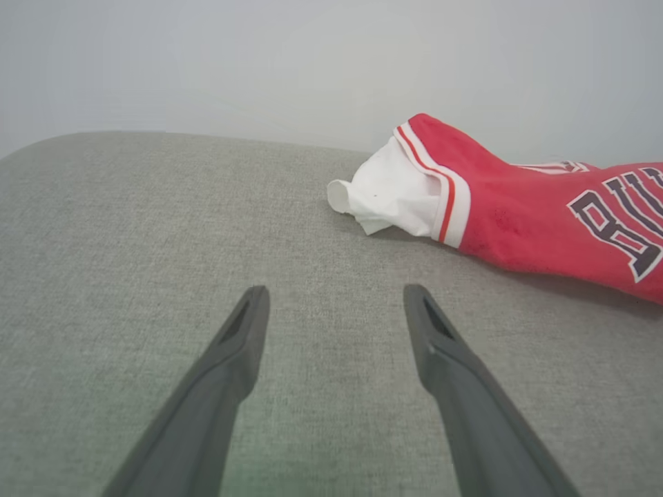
range to the spot at (x=139, y=294):
18 cm
the spot at (x=313, y=462) distance from the spot at (x=572, y=201):
21 cm
the spot at (x=240, y=45) ↔ the spot at (x=231, y=220) distance:
31 cm
the spot at (x=139, y=294) ↔ the spot at (x=126, y=87) distance:
40 cm
the spot at (x=126, y=87) rearward offset from the spot at (x=572, y=201):
24 cm
